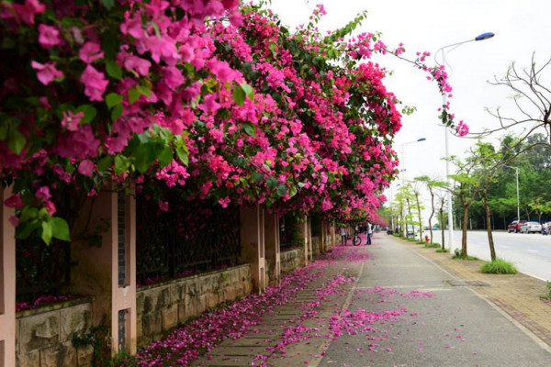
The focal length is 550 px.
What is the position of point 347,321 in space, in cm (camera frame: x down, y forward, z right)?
(215, 850, 112)

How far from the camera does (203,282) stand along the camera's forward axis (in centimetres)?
910

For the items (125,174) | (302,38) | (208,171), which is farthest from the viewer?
(302,38)

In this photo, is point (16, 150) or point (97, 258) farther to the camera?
point (97, 258)

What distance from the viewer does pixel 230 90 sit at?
2.45 metres

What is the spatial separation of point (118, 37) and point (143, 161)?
1.62 feet

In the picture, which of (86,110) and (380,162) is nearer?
(86,110)

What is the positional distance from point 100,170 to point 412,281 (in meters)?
13.1

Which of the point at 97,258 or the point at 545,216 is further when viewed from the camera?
the point at 545,216

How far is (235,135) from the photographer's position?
5523mm

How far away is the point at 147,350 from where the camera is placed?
6.71 m

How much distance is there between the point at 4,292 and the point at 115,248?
5.97 ft

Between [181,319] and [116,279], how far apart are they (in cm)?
226

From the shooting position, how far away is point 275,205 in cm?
1185

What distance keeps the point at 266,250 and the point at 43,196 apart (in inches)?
480

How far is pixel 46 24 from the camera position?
176cm

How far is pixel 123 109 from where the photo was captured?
6.21ft

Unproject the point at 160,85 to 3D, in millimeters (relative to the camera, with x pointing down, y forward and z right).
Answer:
(-363, 2021, -427)

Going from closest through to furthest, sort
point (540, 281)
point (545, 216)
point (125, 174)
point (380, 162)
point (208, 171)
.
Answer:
point (125, 174) → point (208, 171) → point (380, 162) → point (540, 281) → point (545, 216)

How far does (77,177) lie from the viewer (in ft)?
10.4

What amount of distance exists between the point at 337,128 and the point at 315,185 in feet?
5.14

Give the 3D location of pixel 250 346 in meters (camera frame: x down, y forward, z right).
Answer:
(2.12, 7.08, -0.33)

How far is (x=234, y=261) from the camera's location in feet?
37.6
